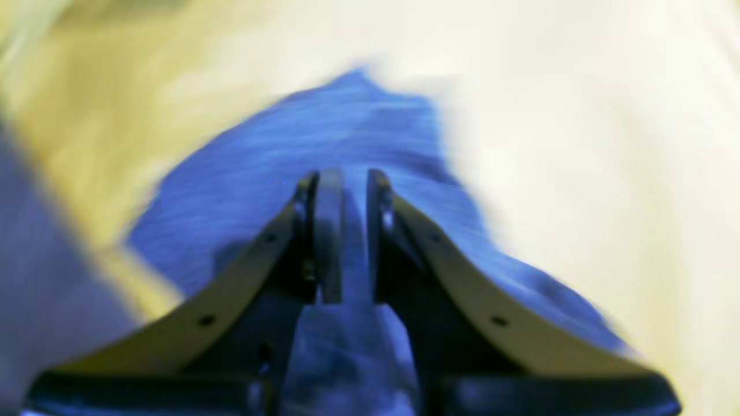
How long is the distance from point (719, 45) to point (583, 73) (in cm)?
9.3

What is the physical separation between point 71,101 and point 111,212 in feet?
0.25

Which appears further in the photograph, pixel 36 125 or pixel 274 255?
pixel 36 125

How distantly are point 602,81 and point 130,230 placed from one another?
0.30 m

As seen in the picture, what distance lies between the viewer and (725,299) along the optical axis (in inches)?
7.37

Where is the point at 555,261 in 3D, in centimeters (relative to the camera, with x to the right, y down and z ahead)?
(11.1, 3.2, 18.9)

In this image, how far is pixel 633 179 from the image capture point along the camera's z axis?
19.3 centimetres

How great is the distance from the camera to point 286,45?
0.20 m

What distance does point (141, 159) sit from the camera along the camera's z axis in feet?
0.63

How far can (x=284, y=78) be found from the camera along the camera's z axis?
0.20 metres

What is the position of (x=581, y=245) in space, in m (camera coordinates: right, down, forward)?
(0.127, 0.022, 0.190)

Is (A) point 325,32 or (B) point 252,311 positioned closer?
(B) point 252,311

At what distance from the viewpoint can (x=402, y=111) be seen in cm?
19.2

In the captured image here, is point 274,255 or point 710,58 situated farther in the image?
point 710,58

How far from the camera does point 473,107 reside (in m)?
0.19

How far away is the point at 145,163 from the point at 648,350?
0.32 meters

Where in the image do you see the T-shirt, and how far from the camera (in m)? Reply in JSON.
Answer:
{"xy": [347, 133], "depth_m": 0.188}

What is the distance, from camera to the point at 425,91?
193mm
